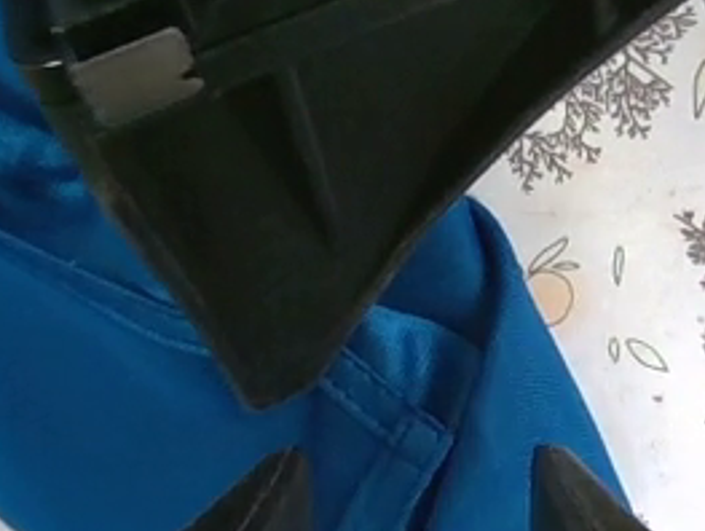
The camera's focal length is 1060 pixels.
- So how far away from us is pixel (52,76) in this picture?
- 0.102 m
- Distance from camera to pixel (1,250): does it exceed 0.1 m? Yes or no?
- yes
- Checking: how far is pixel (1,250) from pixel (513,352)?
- 0.086 m
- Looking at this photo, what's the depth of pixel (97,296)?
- 0.176 m
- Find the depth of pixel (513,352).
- 0.175 m
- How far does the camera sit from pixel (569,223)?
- 0.183 m
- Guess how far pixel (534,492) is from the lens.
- 0.139 m
